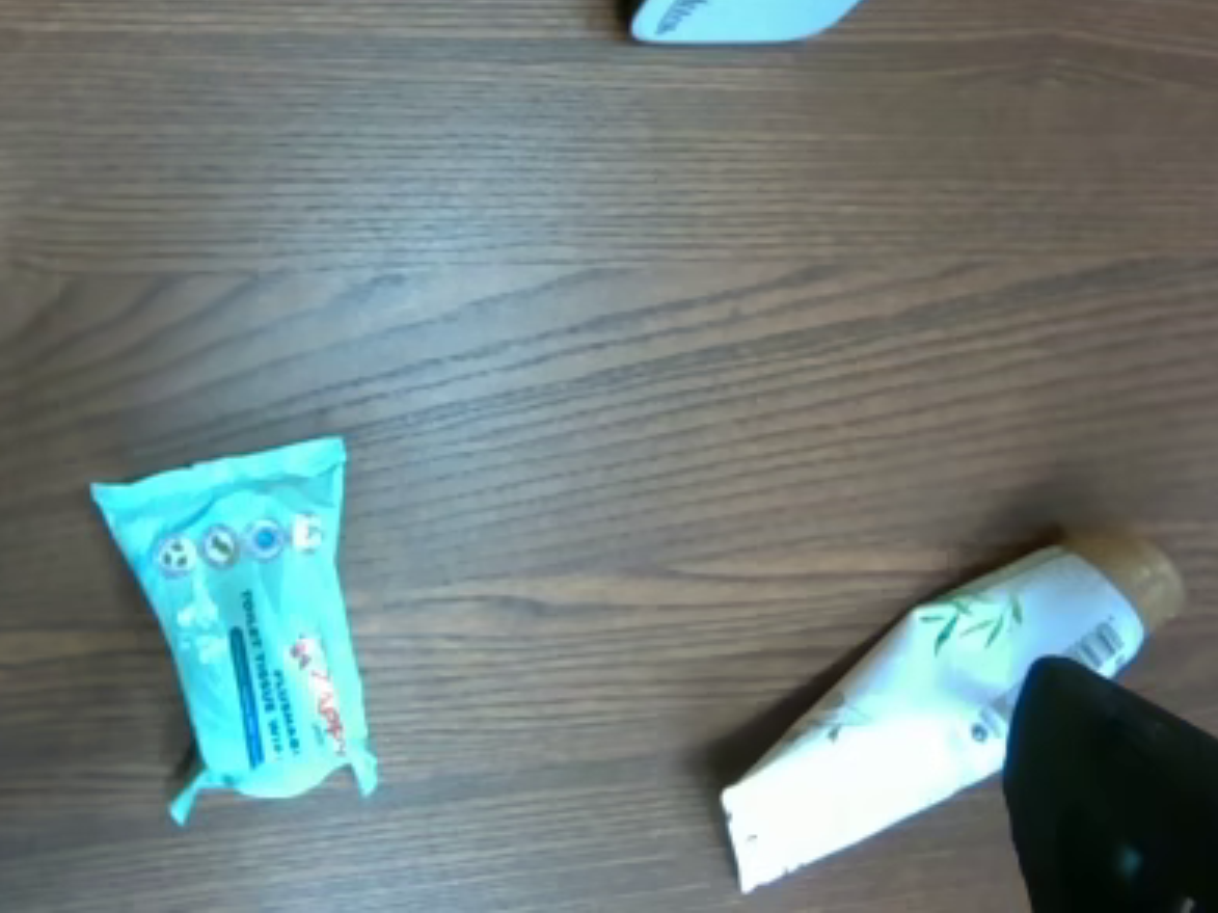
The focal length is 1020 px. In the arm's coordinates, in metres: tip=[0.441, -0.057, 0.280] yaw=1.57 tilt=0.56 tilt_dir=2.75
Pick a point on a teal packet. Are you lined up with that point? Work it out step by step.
Teal packet: at (225, 525)
Where the gripper would land: (286, 494)
Offset right in the picture ≈ -0.021 m
Offset up in the picture ≈ -0.010 m
Picture right, in the arm's axes = (cos(yaw), sin(yaw)) = (cos(1.57), sin(1.57)) = (0.001, 1.000)
Picture up, in the arm's axes = (-sin(yaw), cos(yaw)) = (-1.000, 0.001)
Move = offset right * picture right + offset up * picture up = -0.021 * (0.001, 1.000) + (-0.010) * (-1.000, 0.001) = (0.010, -0.021) m
New position = tip + move = (0.441, -0.057) + (0.010, -0.021) = (0.451, -0.078) m
Length of the move = sqrt(0.010^2 + (-0.021)^2) = 0.023 m
Lined up (within 0.02 m)? 0.023 >= 0.02, so no
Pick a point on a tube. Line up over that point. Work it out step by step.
Tube: at (898, 740)
Where the gripper would land: (286, 494)
Offset right in the picture ≈ 0.235 m
Offset up in the picture ≈ -0.098 m
Picture right, in the arm's axes = (cos(yaw), sin(yaw)) = (cos(1.57), sin(1.57)) = (0.001, 1.000)
Picture up, in the arm's axes = (-sin(yaw), cos(yaw)) = (-1.000, 0.001)
Move = offset right * picture right + offset up * picture up = 0.235 * (0.001, 1.000) + (-0.098) * (-1.000, 0.001) = (0.098, 0.235) m
New position = tip + move = (0.441, -0.057) + (0.098, 0.235) = (0.539, 0.178) m
Length of the move = sqrt(0.098^2 + 0.235^2) = 0.255 m
Lined up before moving (within 0.02 m)? 0.255 >= 0.02, so no
